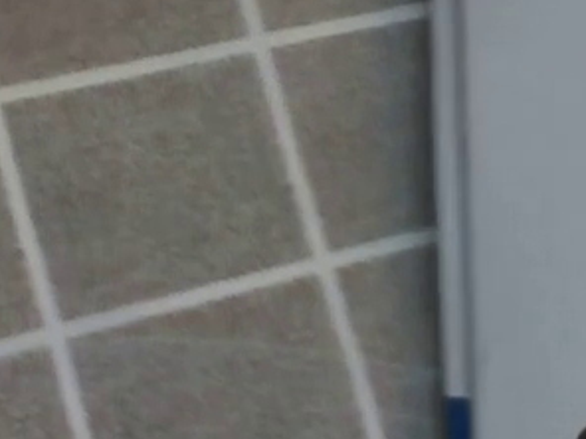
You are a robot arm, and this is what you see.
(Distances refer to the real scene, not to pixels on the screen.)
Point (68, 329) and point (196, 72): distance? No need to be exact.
roughly 6 cm
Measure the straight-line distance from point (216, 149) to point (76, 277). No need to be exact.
roughly 4 cm
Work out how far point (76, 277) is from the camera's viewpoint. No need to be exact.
roughly 23 cm
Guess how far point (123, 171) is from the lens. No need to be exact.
roughly 24 cm
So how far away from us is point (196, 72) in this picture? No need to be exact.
roughly 25 cm
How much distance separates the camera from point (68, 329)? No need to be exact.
roughly 23 cm
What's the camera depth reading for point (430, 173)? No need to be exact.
roughly 26 cm
